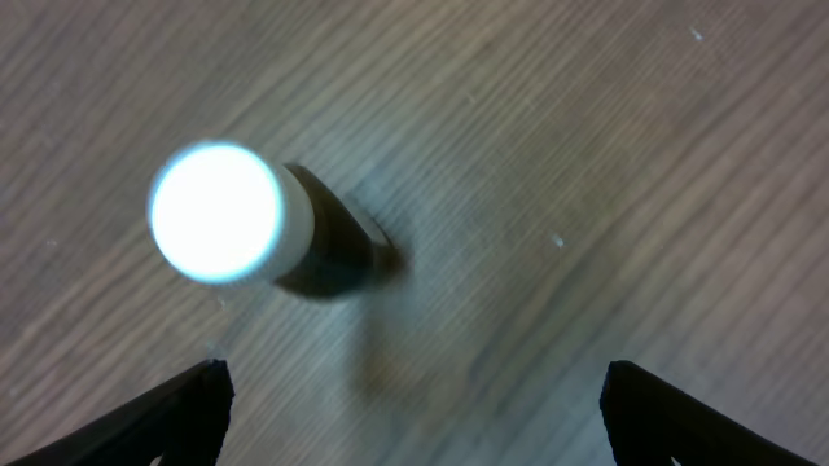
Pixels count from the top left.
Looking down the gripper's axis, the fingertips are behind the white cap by 0.3 inches.
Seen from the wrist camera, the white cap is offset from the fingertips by 1.5 inches to the left.
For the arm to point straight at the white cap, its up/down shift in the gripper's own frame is 1.6 inches up.
